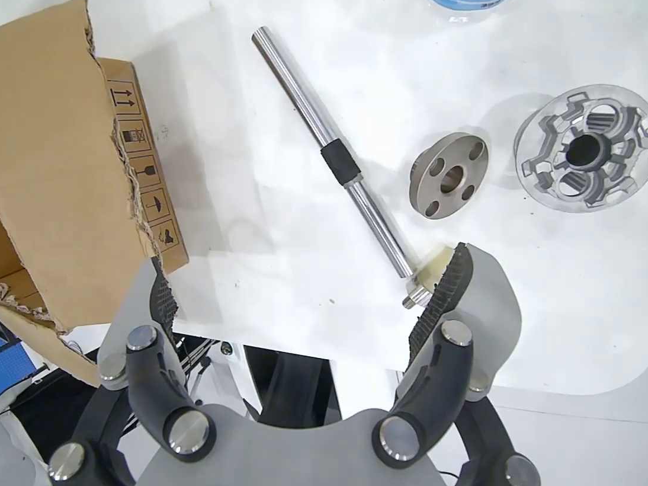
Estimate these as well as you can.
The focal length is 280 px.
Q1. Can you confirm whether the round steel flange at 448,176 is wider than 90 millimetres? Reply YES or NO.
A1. NO

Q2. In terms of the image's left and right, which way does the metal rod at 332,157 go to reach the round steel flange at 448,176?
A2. right

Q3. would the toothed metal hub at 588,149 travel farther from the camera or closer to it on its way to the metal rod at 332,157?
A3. farther

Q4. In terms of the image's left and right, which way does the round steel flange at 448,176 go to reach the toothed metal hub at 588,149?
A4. right

